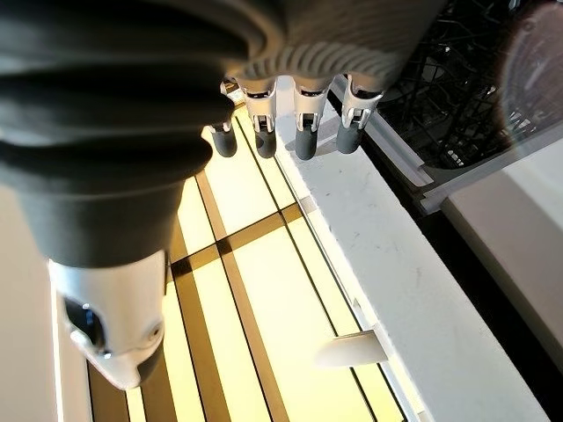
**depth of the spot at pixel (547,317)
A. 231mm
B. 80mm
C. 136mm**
C

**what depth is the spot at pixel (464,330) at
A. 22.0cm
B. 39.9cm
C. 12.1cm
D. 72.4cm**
C

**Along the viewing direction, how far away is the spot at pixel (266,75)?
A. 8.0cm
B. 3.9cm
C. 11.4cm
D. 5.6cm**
A

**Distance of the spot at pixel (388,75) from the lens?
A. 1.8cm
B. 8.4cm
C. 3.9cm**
B

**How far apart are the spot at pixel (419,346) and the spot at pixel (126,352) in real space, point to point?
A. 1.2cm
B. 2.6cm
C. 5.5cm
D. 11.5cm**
D

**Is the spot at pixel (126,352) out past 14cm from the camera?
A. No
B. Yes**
A

